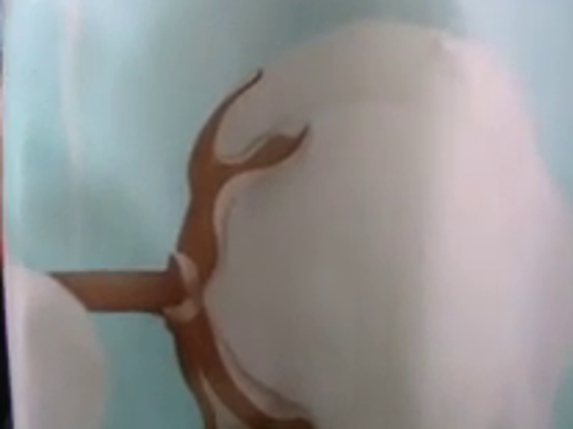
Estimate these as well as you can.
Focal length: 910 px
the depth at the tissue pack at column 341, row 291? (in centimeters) The depth is 7.6 centimeters.
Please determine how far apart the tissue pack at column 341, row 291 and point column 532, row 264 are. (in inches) Somewhere around 0.6 inches.
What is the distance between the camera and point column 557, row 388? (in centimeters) It's 7.4 centimeters away.
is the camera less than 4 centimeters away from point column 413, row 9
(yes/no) no
